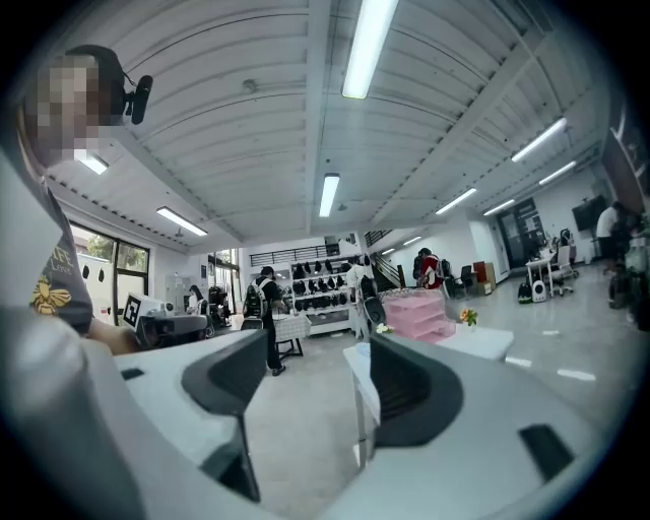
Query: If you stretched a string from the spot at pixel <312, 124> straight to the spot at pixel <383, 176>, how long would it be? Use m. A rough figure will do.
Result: Approximately 1.7 metres
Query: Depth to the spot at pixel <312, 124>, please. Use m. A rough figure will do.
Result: Approximately 1.2 metres
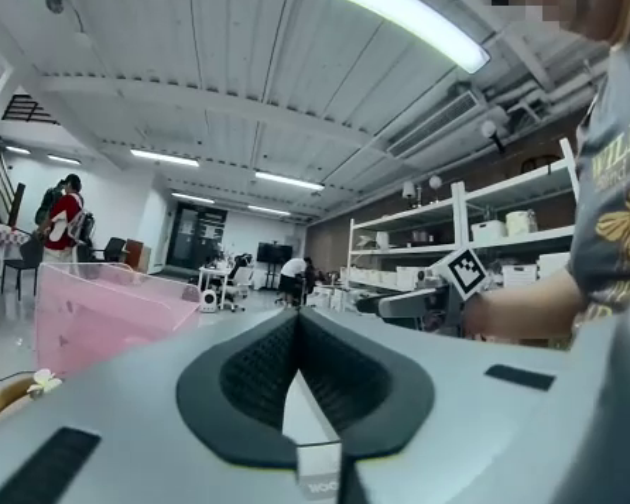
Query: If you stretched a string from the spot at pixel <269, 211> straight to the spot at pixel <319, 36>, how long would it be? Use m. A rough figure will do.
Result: Approximately 4.0 metres
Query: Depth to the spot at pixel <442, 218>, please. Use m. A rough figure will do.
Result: Approximately 2.3 metres
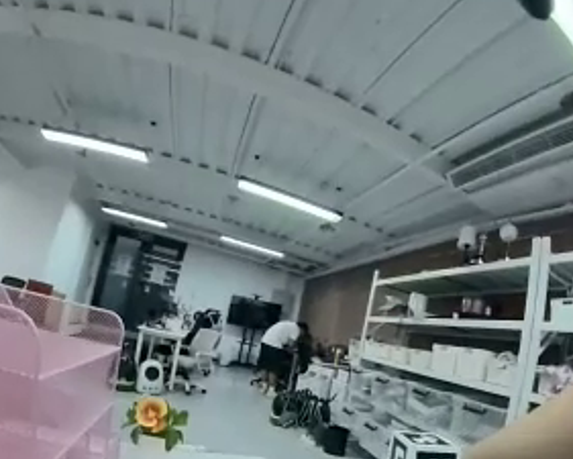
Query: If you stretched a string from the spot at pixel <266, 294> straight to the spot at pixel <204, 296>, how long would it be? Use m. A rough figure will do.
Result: Approximately 1.0 metres
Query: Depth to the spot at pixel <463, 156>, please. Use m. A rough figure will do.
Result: Approximately 2.5 metres
